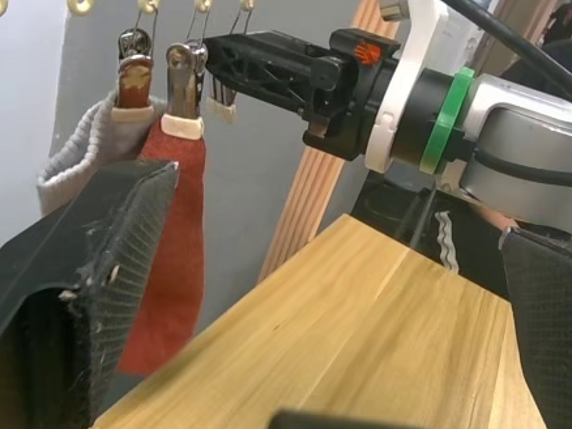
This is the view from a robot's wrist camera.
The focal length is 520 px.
### How much more distant from the viewpoint is the point at (413, 158) than the point at (64, 220)? Give it in inches.
6.2

### How much more distant from the viewpoint is the point at (255, 340) than the point at (546, 274)? Give it in inches.
14.6

### How far does the point at (136, 283) lie from the point of view of this shot? Give it in inches.
3.1

### How far into the scene is the point at (150, 223), counting from the camera? Give it in inches.
3.3

